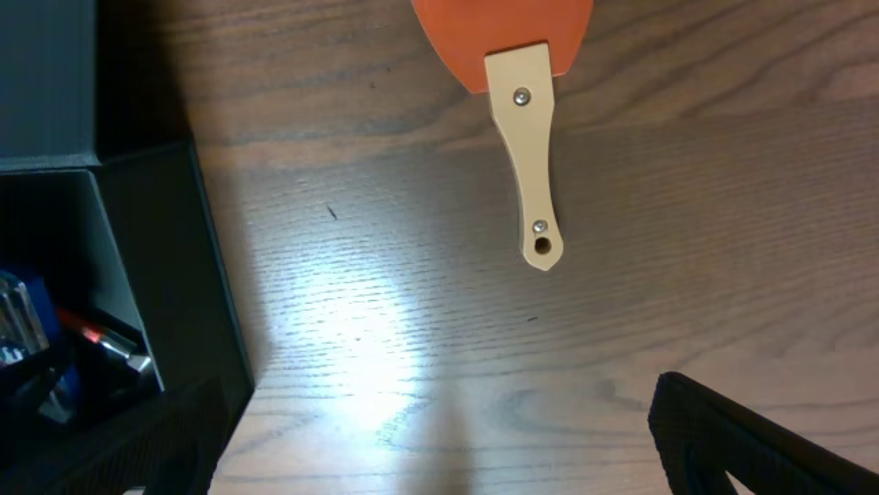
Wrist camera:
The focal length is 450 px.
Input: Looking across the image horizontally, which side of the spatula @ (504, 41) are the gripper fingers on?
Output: left
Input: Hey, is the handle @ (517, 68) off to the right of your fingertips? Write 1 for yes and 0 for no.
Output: 1
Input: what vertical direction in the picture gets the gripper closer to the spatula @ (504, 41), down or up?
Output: up
